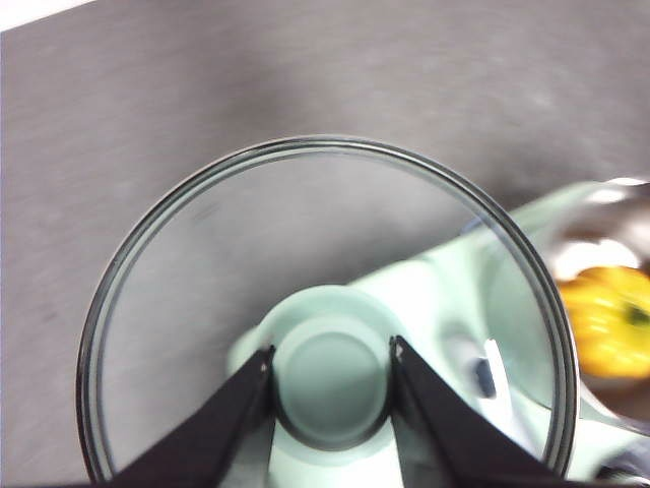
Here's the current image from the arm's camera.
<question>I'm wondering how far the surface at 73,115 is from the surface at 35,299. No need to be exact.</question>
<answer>Roughly 0.17 meters in a straight line.</answer>
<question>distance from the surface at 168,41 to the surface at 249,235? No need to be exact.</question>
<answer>Approximately 0.21 meters.</answer>
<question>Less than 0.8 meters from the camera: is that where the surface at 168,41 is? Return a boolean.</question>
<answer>true</answer>
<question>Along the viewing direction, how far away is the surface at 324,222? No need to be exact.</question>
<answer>Looks like 0.42 meters.</answer>
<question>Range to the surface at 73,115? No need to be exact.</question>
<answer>Maybe 0.43 meters.</answer>
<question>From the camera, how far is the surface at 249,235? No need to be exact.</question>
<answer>0.42 meters, roughly.</answer>
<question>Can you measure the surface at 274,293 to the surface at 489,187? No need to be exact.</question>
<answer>Roughly 0.22 meters in a straight line.</answer>
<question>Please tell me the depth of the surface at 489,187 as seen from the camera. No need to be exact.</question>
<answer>The camera is 0.44 meters from the surface at 489,187.</answer>
